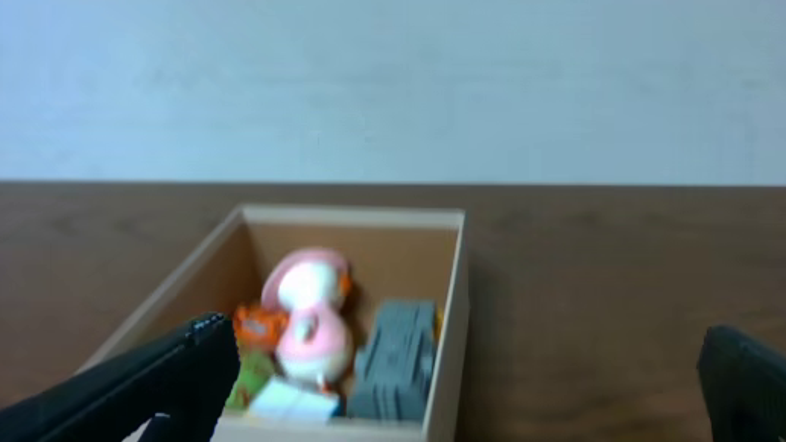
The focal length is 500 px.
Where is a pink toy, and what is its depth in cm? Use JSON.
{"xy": [307, 286], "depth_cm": 37.3}
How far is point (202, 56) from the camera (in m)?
0.571
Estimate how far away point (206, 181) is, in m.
0.659
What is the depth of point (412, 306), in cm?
33.6
